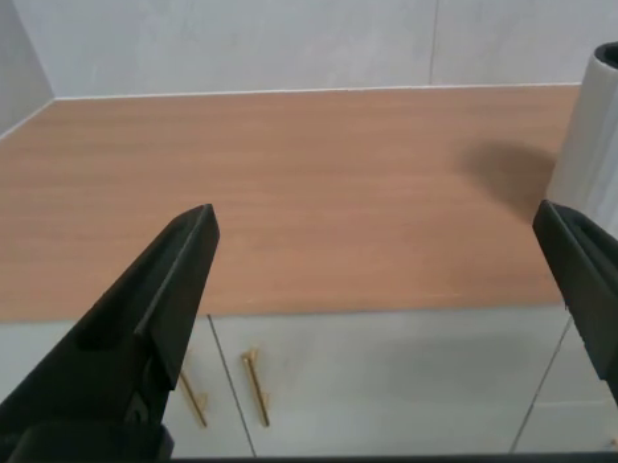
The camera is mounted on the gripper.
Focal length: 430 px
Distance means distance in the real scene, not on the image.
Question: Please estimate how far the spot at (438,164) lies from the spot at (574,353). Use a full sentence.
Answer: As the crow flies, the spot at (438,164) to the spot at (574,353) is 31.7 cm.

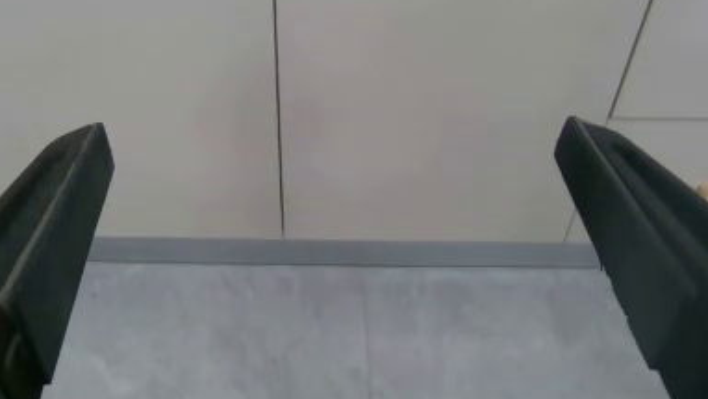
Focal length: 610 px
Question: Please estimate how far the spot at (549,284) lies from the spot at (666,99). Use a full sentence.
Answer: As the crow flies, the spot at (549,284) to the spot at (666,99) is 37.4 cm.

